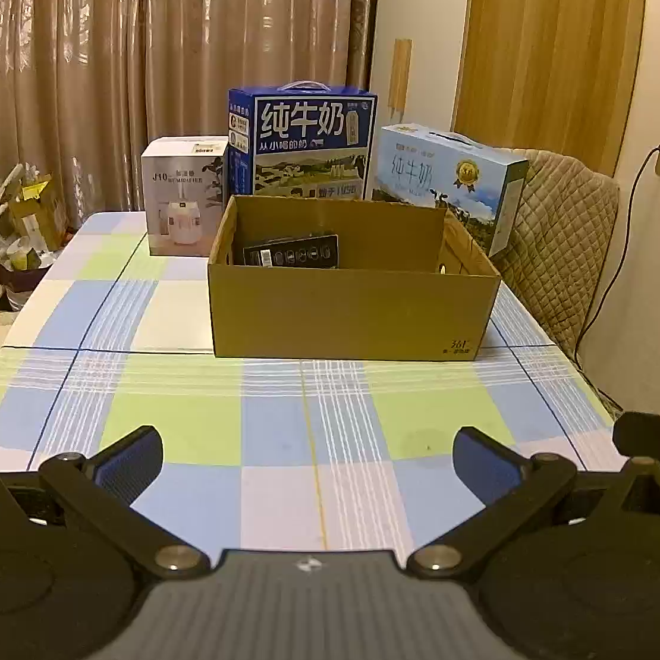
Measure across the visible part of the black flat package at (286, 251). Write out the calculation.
Actual size ≈ 13.1 cm
Endpoints: (242, 251), (338, 251)
Size in pixels = 338 - 242 = 96 px
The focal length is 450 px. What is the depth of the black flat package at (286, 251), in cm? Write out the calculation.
Depth = focal length * actual size / size in pixels = 450 * 13.1 / 96 = 61.4 cm
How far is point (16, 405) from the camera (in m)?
0.427
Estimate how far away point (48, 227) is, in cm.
111.0
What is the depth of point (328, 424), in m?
0.458
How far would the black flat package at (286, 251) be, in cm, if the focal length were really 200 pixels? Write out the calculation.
Depth = focal length * actual size / size in pixels = 200 * 13.1 / 96 = 27.3 cm
